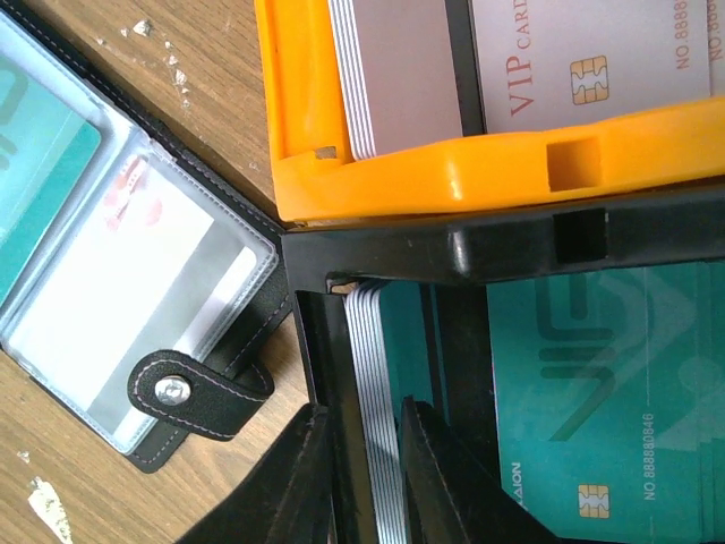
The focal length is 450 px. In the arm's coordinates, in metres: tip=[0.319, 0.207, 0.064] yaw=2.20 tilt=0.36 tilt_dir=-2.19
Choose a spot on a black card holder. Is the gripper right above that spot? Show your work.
Black card holder: pixel (242, 337)
Spot straight below the gripper: (366, 426)
Error right in the picture ≈ -0.046 m
Error up in the picture ≈ 0.006 m
Picture right, in the arm's axes = (cos(yaw), sin(yaw)) = (cos(2.20), sin(2.20)) = (-0.589, 0.808)
Picture up, in the arm's axes = (-sin(yaw), cos(yaw)) = (-0.808, -0.589)
Move = error right · picture right + error up · picture up = -0.046 · (-0.589, 0.808) + 0.006 · (-0.808, -0.589) = (0.022, -0.041) m
Target = tip + move = (0.319, 0.207) + (0.022, -0.041) = (0.341, 0.166) m
Length of the move = √(0.022² + (-0.041)²) = 0.047 m
Lined up (within 0.02 m)? 0.047 ≥ 0.02, so no
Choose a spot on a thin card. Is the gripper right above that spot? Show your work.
Thin card: pixel (564, 62)
Spot straight below the gripper: (366, 426)
Error right in the picture ≈ 0.049 m
Error up in the picture ≈ 0.086 m
Picture right, in the arm's axes = (cos(yaw), sin(yaw)) = (cos(2.20), sin(2.20)) = (-0.589, 0.808)
Picture up, in the arm's axes = (-sin(yaw), cos(yaw)) = (-0.808, -0.589)
Move = error right · picture right + error up · picture up = 0.049 · (-0.589, 0.808) + 0.086 · (-0.808, -0.589) = (-0.098, -0.011) m
Target = tip + move = (0.319, 0.207) + (-0.098, -0.011) = (0.221, 0.196) m
Length of the move = √((-0.098)² + (-0.011)²) = 0.099 m
Lined up (within 0.02 m)? 0.099 ≥ 0.02, so no
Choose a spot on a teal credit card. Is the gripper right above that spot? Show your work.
Teal credit card: pixel (49, 144)
Spot straight below the gripper: (366, 426)
Error right in the picture ≈ -0.105 m
Error up in the picture ≈ 0.069 m
Picture right, in the arm's axes = (cos(yaw), sin(yaw)) = (cos(2.20), sin(2.20)) = (-0.589, 0.808)
Picture up, in the arm's axes = (-sin(yaw), cos(yaw)) = (-0.808, -0.589)
Move = error right · picture right + error up · picture up = -0.105 · (-0.589, 0.808) + 0.069 · (-0.808, -0.589) = (0.006, -0.125) m
Target = tip + move = (0.319, 0.207) + (0.006, -0.125) = (0.325, 0.082) m
Length of the move = √(0.006² + (-0.125)²) = 0.125 m
Lined up (within 0.02 m)? 0.125 ≥ 0.02, so no
